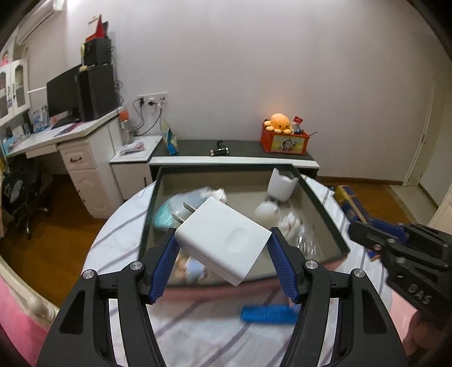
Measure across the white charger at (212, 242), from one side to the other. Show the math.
True size ≈ 4.0 cm
Edge pixels: (200, 262), (234, 209)
Size in the image = √((234 − 200)² + (262 − 209)²) = 63 px
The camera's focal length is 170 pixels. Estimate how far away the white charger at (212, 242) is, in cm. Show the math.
Distance = focal length × true size ÷ size in the image = 170 × 4.0 ÷ 63 = 10.8 cm
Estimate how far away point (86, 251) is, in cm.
89.1
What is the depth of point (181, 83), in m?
1.084
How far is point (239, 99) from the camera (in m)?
1.180
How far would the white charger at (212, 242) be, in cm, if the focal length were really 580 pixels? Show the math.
Distance = focal length × true size ÷ size in the image = 580 × 4.0 ÷ 63 = 36.8 cm
